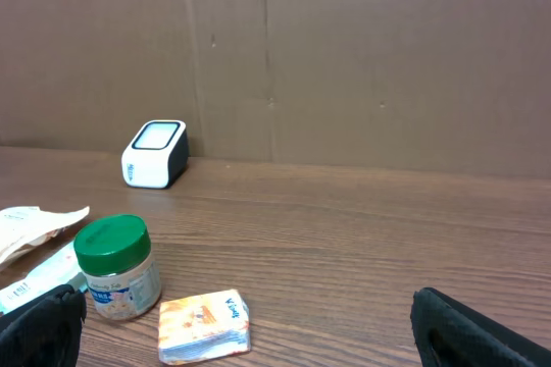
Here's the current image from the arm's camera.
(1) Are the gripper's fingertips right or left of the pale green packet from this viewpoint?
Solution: right
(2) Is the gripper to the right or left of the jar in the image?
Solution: right
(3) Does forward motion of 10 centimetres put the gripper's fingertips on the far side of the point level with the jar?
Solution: no
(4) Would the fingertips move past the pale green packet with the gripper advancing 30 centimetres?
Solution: yes
